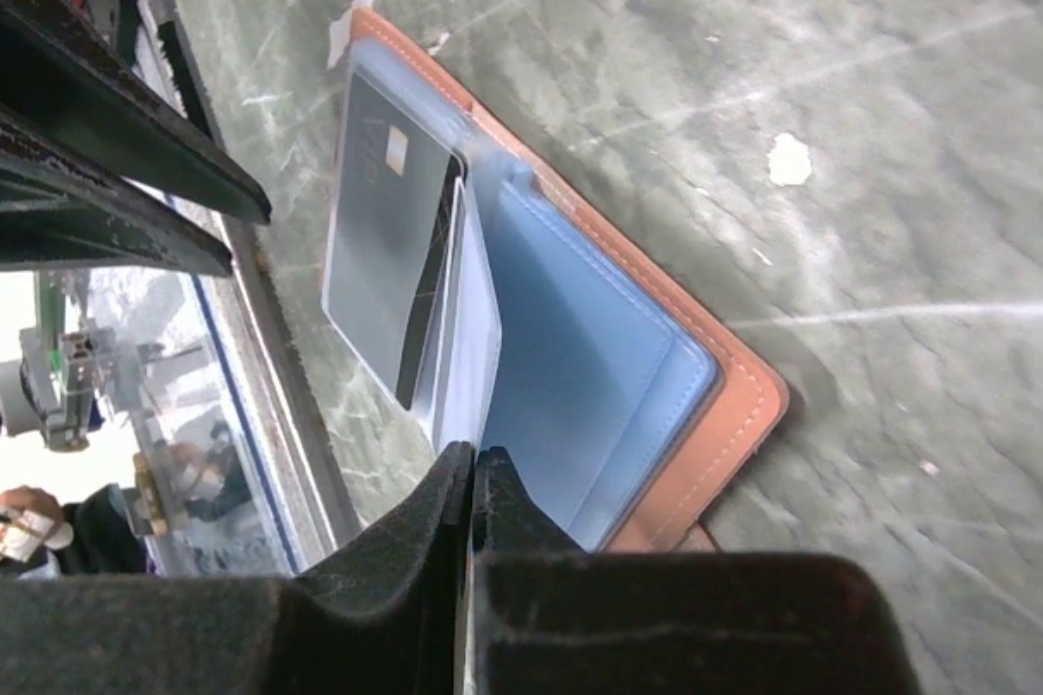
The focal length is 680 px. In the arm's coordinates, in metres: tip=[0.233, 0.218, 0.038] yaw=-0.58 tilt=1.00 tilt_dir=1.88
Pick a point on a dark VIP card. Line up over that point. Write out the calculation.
Dark VIP card: pixel (397, 181)
Where the gripper would land: (547, 431)
Offset right in the picture ~ -0.054 m
Offset up in the picture ~ 0.054 m
Picture right, in the arm's axes = (cos(yaw), sin(yaw)) = (cos(-0.58), sin(-0.58)) = (0.836, -0.548)
Picture up, in the arm's axes = (-sin(yaw), cos(yaw)) = (0.548, 0.836)
Move = offset right * picture right + offset up * picture up = -0.054 * (0.836, -0.548) + 0.054 * (0.548, 0.836) = (-0.016, 0.075) m
Goal = tip + move = (0.233, 0.218) + (-0.016, 0.075) = (0.217, 0.293) m
Distance to move = sqrt((-0.016)**2 + 0.075**2) = 0.077 m
Lined up already (within 0.02 m)? 0.077 >= 0.02, so no
